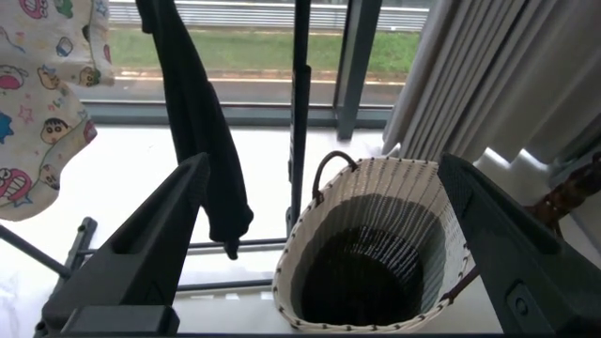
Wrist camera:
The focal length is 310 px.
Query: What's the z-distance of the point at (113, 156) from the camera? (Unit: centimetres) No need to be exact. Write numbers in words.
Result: One hundred twenty-eight centimetres.
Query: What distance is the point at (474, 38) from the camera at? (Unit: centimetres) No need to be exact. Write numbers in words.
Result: Sixty-five centimetres.
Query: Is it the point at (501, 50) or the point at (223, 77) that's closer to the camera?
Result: The point at (501, 50).
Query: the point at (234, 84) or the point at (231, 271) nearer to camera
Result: The point at (231, 271).
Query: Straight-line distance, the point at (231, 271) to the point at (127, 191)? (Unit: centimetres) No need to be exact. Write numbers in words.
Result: Fifty-four centimetres.
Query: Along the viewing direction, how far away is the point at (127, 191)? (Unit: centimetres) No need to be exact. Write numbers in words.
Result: One hundred seventeen centimetres.
